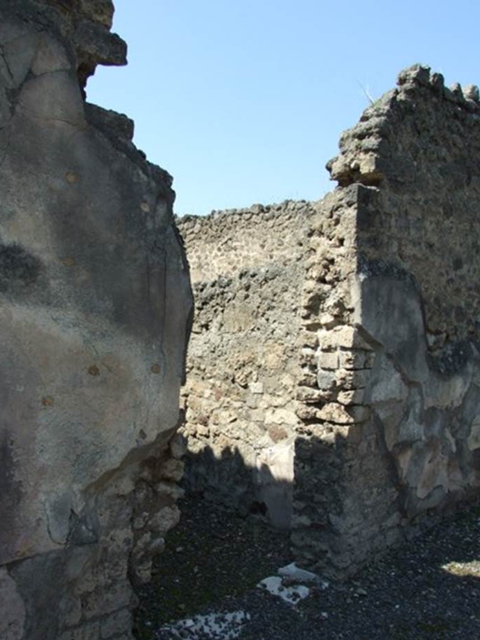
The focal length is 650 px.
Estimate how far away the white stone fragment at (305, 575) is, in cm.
415.6
